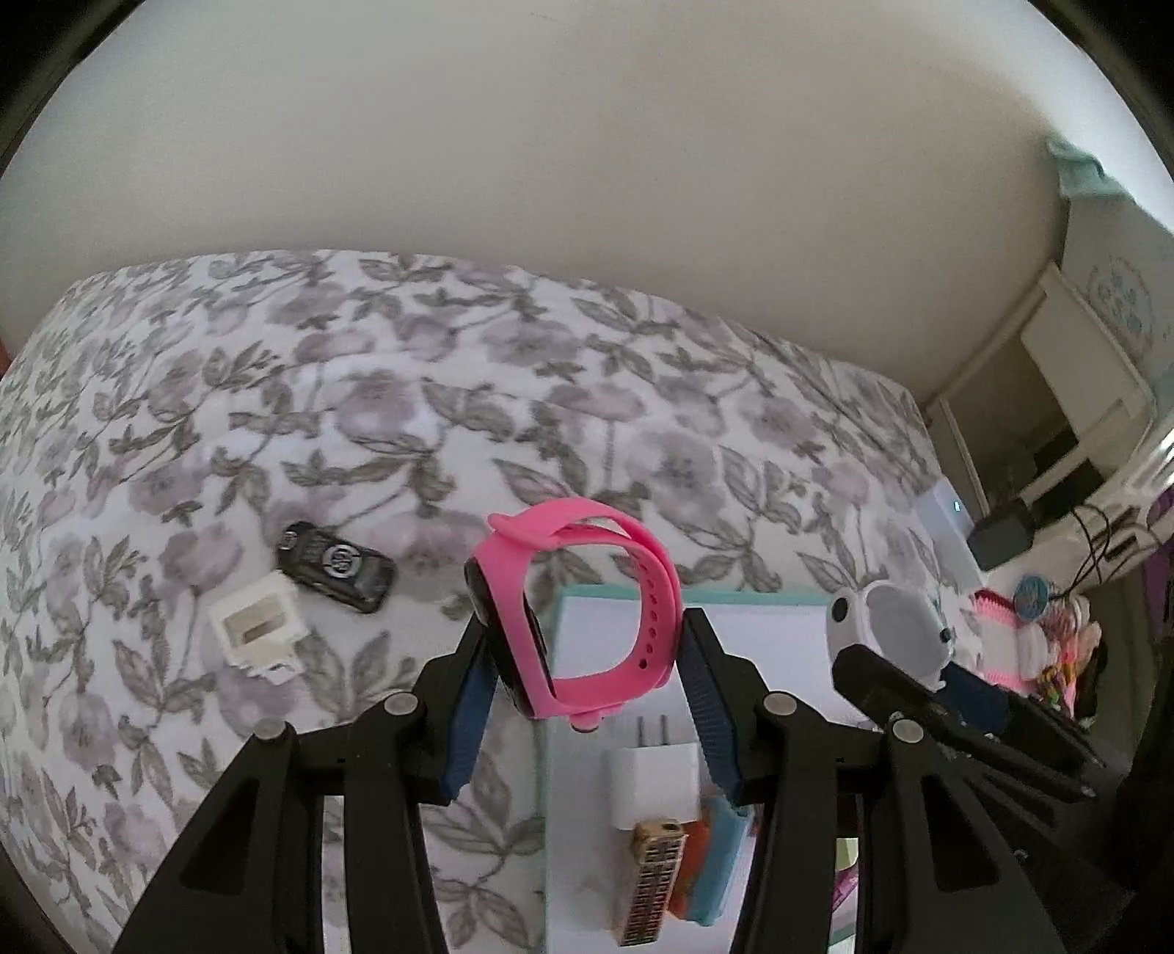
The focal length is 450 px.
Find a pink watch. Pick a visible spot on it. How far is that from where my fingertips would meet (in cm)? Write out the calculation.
Where the fingertips would meet: at (584, 621), depth ≈ 13.1 cm
Pink watch: at (552, 525), depth ≈ 9.4 cm
Ahead = object depth − fingertip depth = 9.4 − 13.1 = -3.7 cm
Right of the fingertips ≈ -0.7 cm
Down from the fingertips ≈ -3.0 cm
Distance = √(ahead² + right² + down²) = √((-3.7)² + (-0.7)² + (-3.0)²) = 4.8 cm
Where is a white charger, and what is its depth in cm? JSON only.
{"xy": [654, 780], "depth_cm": 18.0}
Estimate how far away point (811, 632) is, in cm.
26.3
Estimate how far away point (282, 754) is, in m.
0.06
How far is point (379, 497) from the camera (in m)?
0.25
